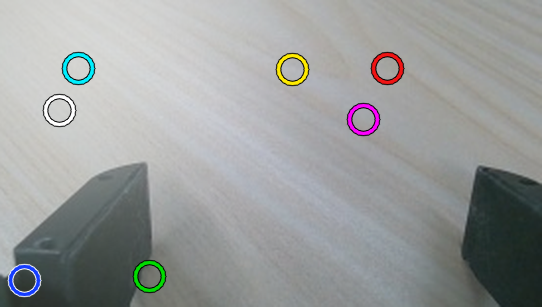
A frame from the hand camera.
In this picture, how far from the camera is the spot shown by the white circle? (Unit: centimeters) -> 12.6
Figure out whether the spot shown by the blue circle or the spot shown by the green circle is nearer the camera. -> spot shown by the blue circle
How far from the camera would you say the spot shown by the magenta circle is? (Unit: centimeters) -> 12.6
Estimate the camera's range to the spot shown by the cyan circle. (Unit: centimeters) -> 13.4
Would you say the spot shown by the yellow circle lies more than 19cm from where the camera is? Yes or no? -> no
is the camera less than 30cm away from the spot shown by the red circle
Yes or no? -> yes
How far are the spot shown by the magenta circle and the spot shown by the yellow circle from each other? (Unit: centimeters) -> 2.7
